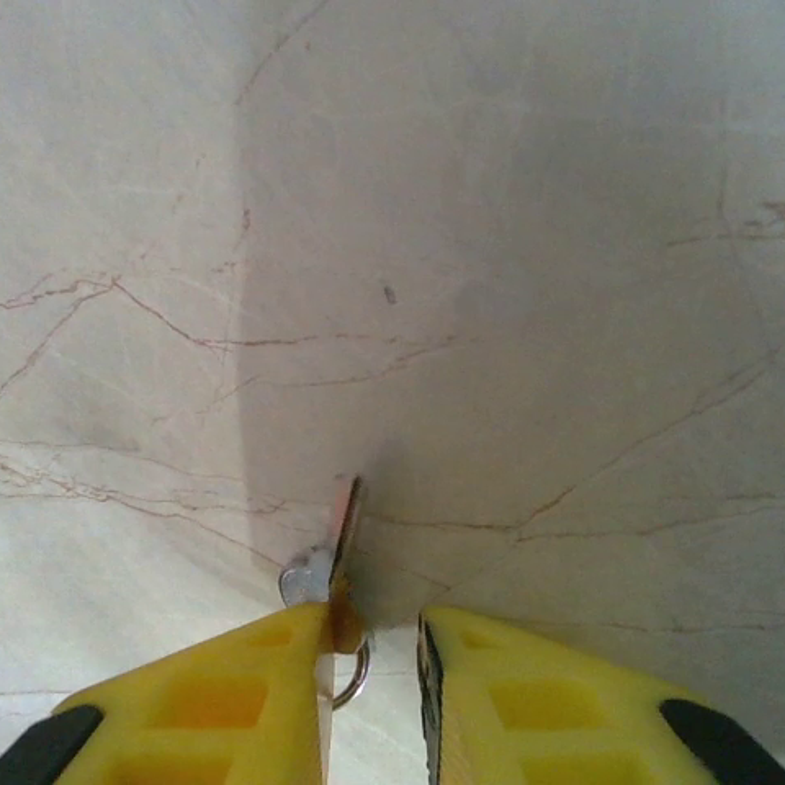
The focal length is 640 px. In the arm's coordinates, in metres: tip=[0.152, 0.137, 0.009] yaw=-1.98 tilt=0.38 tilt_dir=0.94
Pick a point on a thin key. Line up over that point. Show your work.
Thin key: at (342, 535)
Where the gripper would land: (381, 628)
Error right in the image ≈ -0.005 m
Error up in the image ≈ 0.015 m
Image right, in the arm's axes = (cos(yaw), sin(yaw)) = (cos(-1.98), sin(-1.98)) = (-0.398, -0.917)
Image up, in the arm's axes = (-sin(yaw), cos(yaw)) = (0.917, -0.398)
Move = error right × image right + error up × image up = -0.005 × (-0.398, -0.917) + 0.015 × (0.917, -0.398) = (0.016, -0.001) m
New position = tip + move = (0.152, 0.137) + (0.016, -0.001) = (0.168, 0.136) m
Length of the move = √(0.016² + (-0.001)²) = 0.016 m
Lined up to begin with (within 0.02 m)? 0.016 < 0.02, so yes
